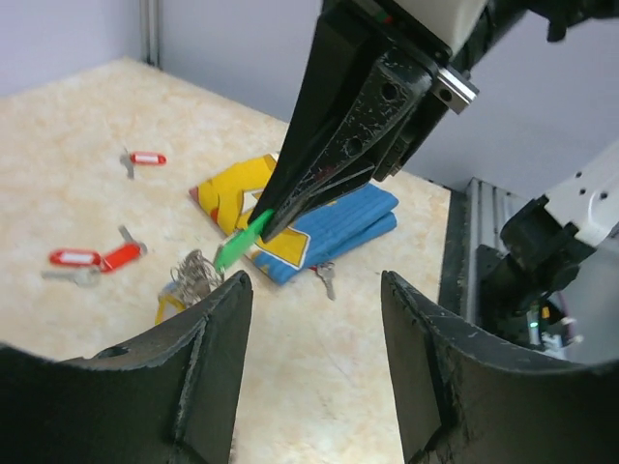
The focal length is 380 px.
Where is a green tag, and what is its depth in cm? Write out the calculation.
Pixel: (235, 246)
Edge pixels: (214, 265), (270, 218)
Size in the image = √((270 - 214)² + (265 - 218)²) = 73 px
Actual size ≈ 3.9 cm
Distance = focal length · actual size / size in the image = 380 · 3.9 / 73 = 20.3 cm
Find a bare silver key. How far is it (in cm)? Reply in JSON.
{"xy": [87, 275], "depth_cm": 38.8}
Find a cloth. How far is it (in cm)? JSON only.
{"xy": [358, 217], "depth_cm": 51.8}
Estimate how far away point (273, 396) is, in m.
0.35
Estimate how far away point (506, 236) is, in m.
0.45
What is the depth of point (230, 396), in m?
0.11
